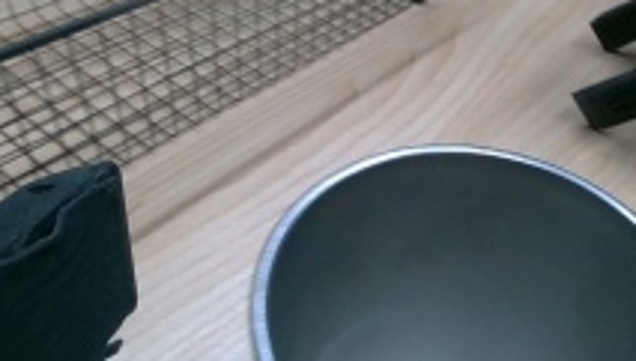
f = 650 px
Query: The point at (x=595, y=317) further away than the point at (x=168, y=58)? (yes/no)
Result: no
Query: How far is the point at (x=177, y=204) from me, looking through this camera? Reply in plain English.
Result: 288 millimetres.
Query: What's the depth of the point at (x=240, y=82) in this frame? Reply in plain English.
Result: Maybe 350 millimetres.
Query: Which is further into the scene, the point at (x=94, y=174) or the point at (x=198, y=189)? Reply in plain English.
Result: It would be the point at (x=198, y=189).
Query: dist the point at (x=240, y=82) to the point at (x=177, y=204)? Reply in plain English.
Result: The distance is about 91 millimetres.
